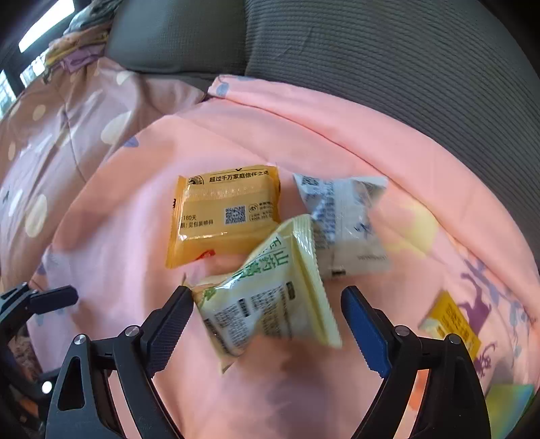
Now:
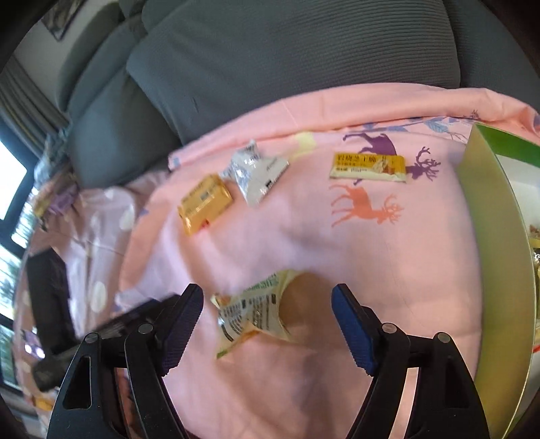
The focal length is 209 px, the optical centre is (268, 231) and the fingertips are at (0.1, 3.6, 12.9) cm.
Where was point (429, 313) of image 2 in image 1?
out of view
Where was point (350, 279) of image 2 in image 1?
out of view
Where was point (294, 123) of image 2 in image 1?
[429, 191]
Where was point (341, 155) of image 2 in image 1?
[450, 304]
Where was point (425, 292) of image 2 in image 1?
out of view
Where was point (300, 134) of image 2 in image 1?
[423, 208]
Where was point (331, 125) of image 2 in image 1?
[458, 233]
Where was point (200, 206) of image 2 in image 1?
[215, 232]
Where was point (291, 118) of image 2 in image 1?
[429, 181]
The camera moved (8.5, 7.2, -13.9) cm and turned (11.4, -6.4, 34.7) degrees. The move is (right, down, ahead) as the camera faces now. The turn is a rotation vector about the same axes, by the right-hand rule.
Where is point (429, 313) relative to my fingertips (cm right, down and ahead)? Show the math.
Same point in image 1: out of view, so can't triangulate
Estimated depth ~ 12.3 cm
Right of the camera ~ 13.1 cm
Down from the camera ~ 6.7 cm
Offset = (right, down, depth) - fingertips = (13.1, 6.7, 12.3) - (0.1, 3.6, 12.9) = (13.0, 3.1, -0.6) cm
Would closing now pinch that exact spot? no
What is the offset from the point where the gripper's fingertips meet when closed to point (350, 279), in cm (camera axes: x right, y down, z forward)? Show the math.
Same point in image 1: out of view, so can't triangulate
Estimated depth ~ 16.9 cm
Right of the camera ~ 7.2 cm
Down from the camera ~ 4.2 cm
Offset = (right, down, depth) - fingertips = (7.2, 4.2, 16.9) - (0.1, 3.6, 12.9) = (7.1, 0.6, 4.0) cm
Would closing now pinch that exact spot? no
